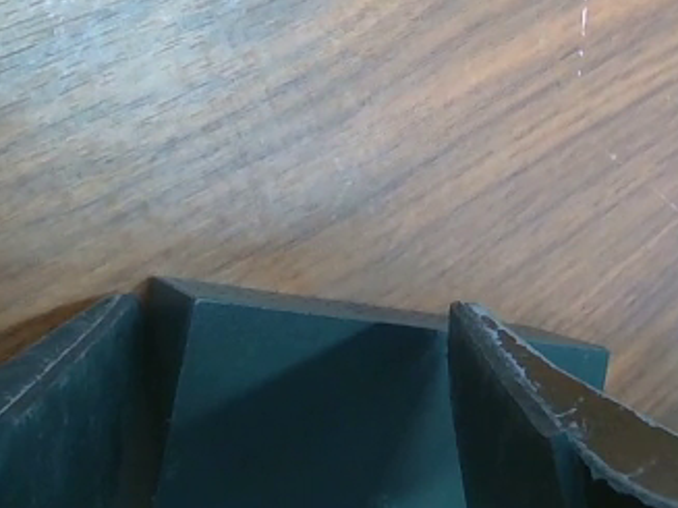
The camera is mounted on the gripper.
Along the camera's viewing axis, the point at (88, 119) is fourteen centimetres out.
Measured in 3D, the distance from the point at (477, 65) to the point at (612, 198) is six centimetres.
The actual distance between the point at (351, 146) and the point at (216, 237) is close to four centimetres.
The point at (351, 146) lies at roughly seventeen centimetres from the camera.
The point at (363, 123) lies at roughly seventeen centimetres from the camera.
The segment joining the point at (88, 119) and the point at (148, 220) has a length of two centimetres.
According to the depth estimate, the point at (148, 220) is fifteen centimetres from the camera.
